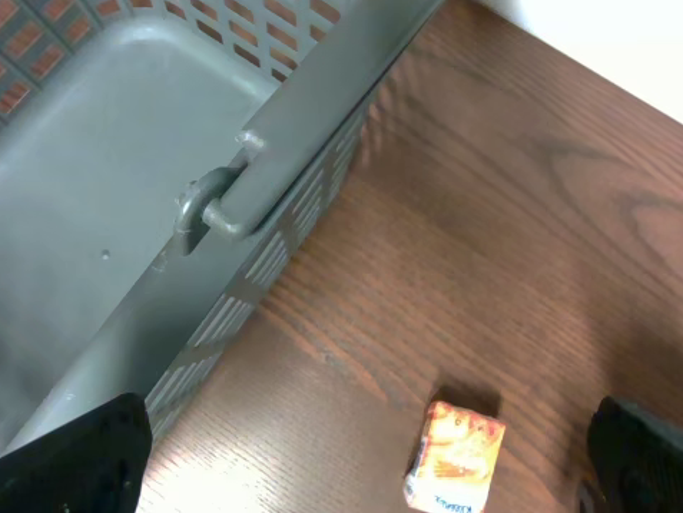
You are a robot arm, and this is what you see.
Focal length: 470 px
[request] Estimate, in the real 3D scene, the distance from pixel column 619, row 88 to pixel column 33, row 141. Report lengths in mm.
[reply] approximately 512 millimeters
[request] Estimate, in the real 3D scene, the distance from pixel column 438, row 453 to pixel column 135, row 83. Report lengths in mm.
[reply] approximately 383 millimeters
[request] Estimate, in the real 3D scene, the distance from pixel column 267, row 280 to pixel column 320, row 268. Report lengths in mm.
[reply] approximately 71 millimeters
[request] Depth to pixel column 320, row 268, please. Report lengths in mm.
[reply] approximately 379 millimeters
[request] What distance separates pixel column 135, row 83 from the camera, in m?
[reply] approximately 0.403 meters
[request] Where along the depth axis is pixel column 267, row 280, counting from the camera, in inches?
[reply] approximately 12.4 inches
